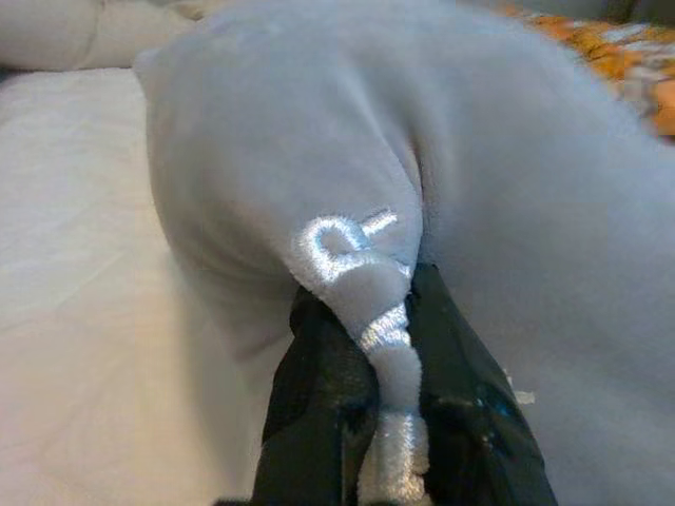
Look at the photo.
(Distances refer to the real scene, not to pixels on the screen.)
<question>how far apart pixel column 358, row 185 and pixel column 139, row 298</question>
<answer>0.355 m</answer>
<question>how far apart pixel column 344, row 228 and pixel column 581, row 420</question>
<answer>0.058 m</answer>
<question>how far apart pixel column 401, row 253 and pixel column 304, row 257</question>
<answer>0.018 m</answer>
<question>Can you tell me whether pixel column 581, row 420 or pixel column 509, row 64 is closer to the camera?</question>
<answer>pixel column 581, row 420</answer>
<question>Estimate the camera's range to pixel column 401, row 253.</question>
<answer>0.078 m</answer>
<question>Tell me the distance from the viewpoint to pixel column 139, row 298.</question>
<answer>0.383 m</answer>
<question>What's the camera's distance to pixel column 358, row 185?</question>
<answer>0.082 m</answer>
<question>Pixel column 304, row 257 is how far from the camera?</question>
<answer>0.072 m</answer>
